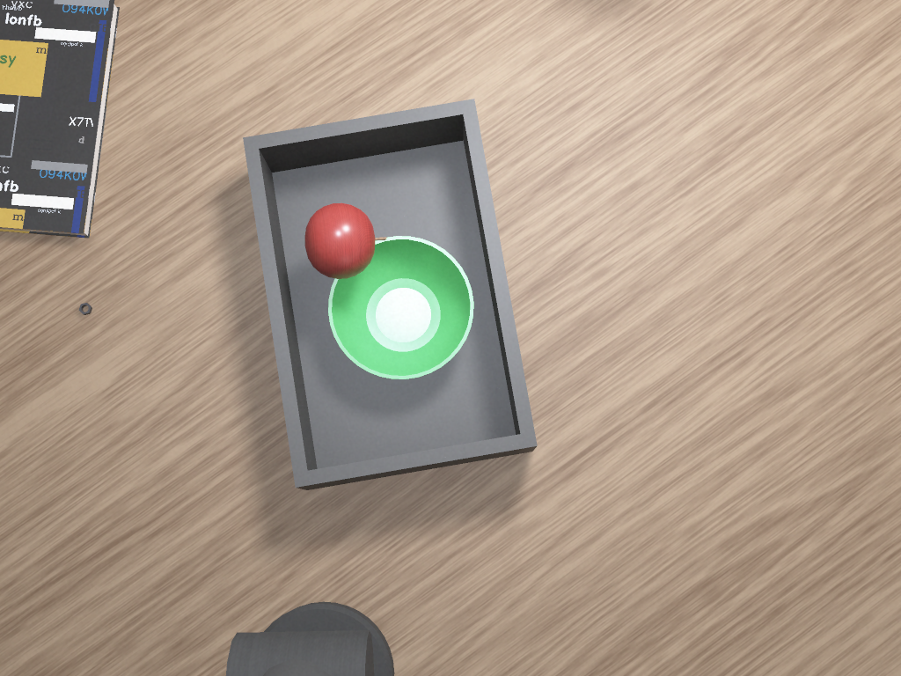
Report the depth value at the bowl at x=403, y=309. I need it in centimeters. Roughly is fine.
Approximately 109 centimetres.
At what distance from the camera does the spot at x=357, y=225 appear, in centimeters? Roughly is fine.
That's 101 centimetres.
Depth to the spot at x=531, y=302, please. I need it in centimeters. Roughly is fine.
I'd estimate 110 centimetres.
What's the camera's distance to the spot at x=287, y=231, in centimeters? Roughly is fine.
The camera is 111 centimetres from the spot at x=287, y=231.
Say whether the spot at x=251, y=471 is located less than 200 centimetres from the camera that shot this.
yes
